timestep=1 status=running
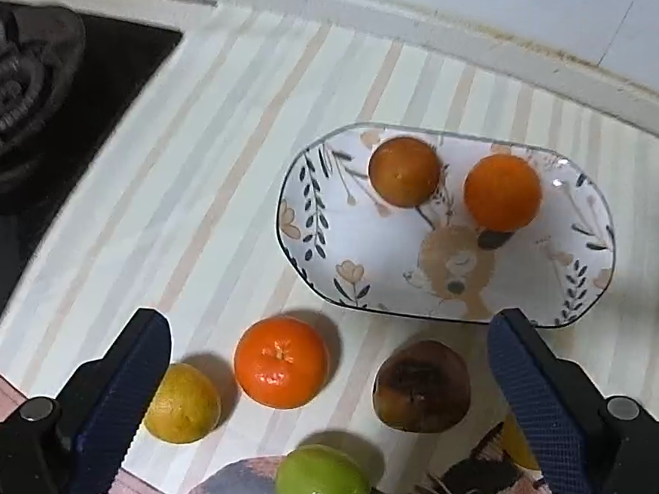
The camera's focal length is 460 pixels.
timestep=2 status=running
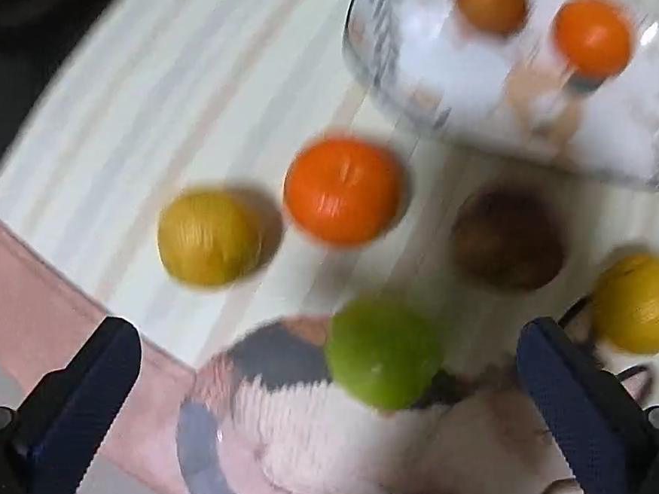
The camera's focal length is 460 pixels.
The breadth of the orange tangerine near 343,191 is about 6.8 centimetres.
